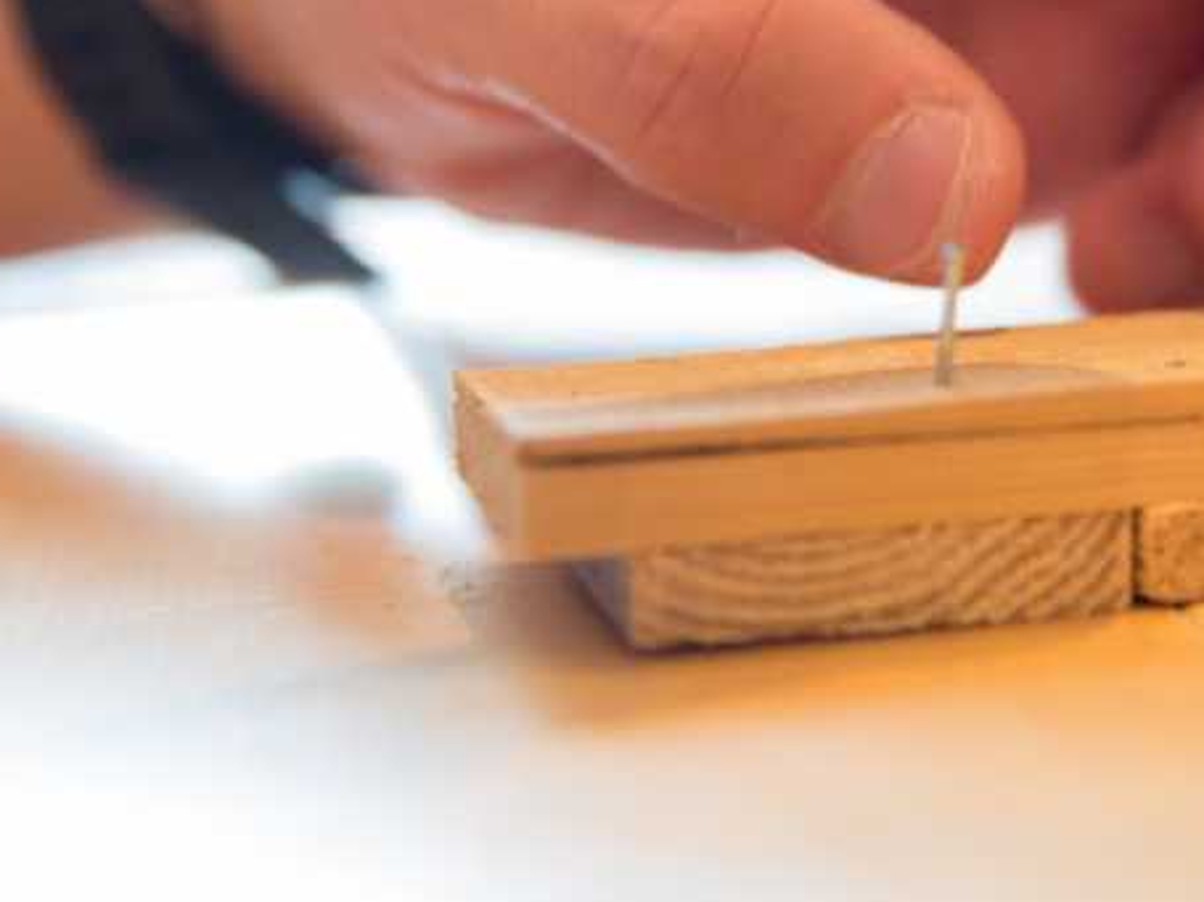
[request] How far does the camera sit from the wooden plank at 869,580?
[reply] That's 36.6 cm.
